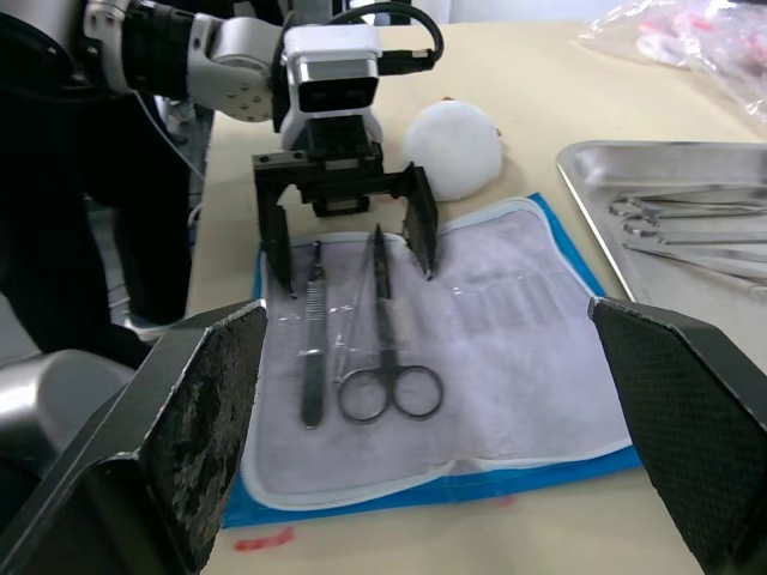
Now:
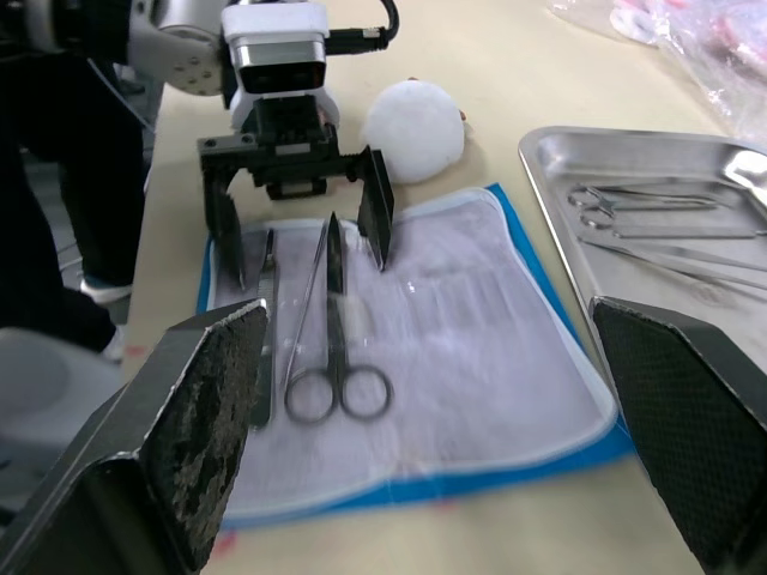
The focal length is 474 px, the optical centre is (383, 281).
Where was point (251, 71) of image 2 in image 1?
[309, 86]
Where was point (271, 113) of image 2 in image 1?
[322, 130]
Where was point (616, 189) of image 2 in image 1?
[658, 199]
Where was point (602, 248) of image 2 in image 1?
[648, 254]
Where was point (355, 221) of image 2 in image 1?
[399, 233]
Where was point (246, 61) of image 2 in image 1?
[305, 77]
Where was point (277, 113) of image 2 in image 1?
[328, 130]
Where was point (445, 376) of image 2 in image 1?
[497, 376]
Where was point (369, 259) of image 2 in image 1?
[415, 268]
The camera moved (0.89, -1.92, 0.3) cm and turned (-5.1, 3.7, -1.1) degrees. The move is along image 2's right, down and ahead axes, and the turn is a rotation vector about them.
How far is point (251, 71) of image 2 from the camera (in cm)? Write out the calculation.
Same point in image 1: (309, 86)
Lens distortion: small
Without the rotation = (309, 86) rotated by (5.1, -3.7, 1.1) degrees = (278, 30)
Parallax in y = 30 − 71 = -41 px
Pixels from centre = 30 − 281 = -251 px
Depth = (focal length × move down − pixels from centre × move ahead) / parallax = (474 × (-1.92) − (-251) × 0.3) / (-41) = (-910.08 − (-75.3)) / (-41) = -834.78 / (-41) = 20.4 cm
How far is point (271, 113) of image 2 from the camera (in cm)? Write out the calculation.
Same point in image 1: (322, 130)
Lens distortion: small
Without the rotation = (322, 130) rotated by (5.1, -3.7, 1.1) degrees = (291, 79)
Parallax in y = 79 − 113 = -34 px
Pixels from centre = 79 − 281 = -202 px
Depth = (focal length × move down − pixels from centre × move ahead) / parallax = (474 × (-1.92) − (-202) × 0.3) / (-34) = (-910.08 − (-60.6)) / (-34) = -849.48 / (-34) = 25.0 cm
